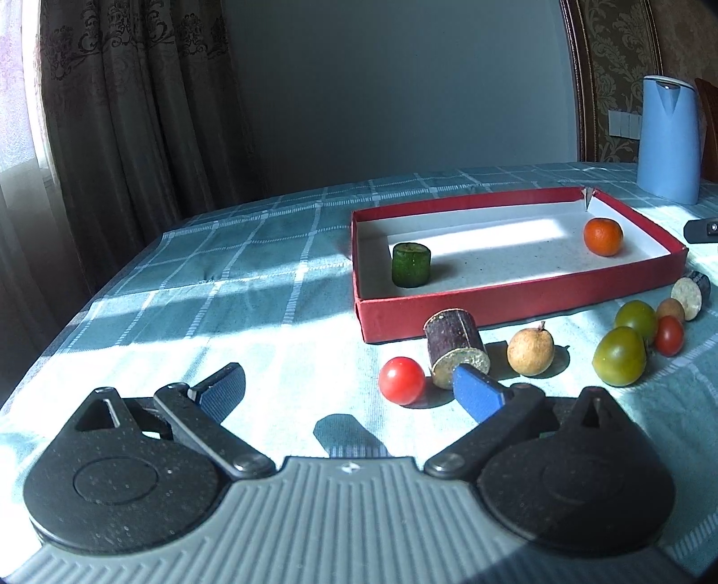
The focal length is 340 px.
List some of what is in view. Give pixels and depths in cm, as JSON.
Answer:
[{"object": "purple cane stub", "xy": [456, 353], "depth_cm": 16.3}, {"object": "red tomato", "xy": [400, 380], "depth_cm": 16.5}, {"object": "checked bench", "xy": [180, 314], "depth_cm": 29.5}]

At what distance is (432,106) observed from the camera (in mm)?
1012

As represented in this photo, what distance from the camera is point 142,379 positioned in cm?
21.7

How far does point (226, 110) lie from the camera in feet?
3.619

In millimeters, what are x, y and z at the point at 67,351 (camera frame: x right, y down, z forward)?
(-316, 73, 269)

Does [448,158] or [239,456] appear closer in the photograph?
[239,456]

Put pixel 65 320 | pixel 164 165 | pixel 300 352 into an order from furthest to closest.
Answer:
pixel 164 165 > pixel 65 320 > pixel 300 352

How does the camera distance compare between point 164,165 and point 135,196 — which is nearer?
point 135,196

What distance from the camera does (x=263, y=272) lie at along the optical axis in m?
0.344

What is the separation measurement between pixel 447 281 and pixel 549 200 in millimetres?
214

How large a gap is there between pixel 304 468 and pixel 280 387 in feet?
0.477

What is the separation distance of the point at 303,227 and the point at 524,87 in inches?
38.48

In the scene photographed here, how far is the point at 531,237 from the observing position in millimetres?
314

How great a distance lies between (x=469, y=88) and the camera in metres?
0.942

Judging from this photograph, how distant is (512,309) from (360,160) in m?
1.082

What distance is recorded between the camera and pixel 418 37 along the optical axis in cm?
89.2

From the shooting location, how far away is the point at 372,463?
0.200ft

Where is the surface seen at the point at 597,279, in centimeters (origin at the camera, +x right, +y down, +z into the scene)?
(18.1, -0.5, 19.7)
